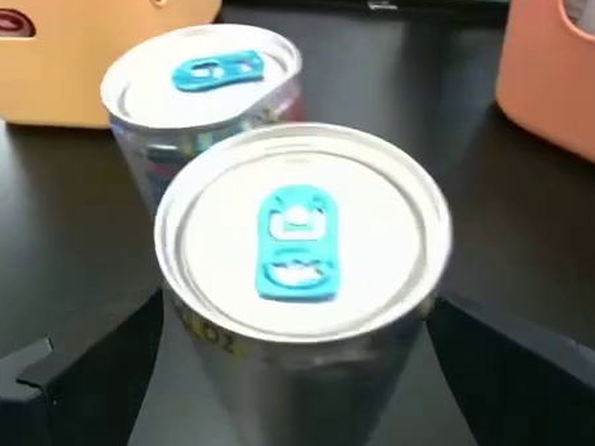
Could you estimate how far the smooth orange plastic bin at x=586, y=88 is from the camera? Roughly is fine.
0.23 m
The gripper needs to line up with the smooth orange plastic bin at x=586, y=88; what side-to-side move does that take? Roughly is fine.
0.17 m right
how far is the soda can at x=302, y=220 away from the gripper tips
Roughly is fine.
0.04 m
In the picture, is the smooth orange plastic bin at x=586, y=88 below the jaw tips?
no
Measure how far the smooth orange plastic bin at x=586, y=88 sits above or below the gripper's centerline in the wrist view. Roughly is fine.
0.05 m up
